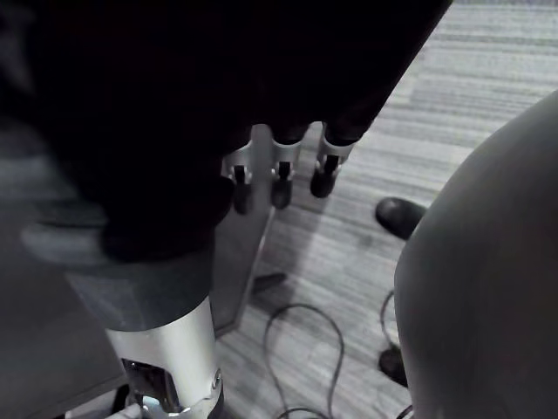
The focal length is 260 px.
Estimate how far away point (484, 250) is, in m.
0.115
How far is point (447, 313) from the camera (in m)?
0.125
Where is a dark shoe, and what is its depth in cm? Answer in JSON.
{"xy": [398, 214], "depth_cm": 52.2}
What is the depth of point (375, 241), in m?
0.555
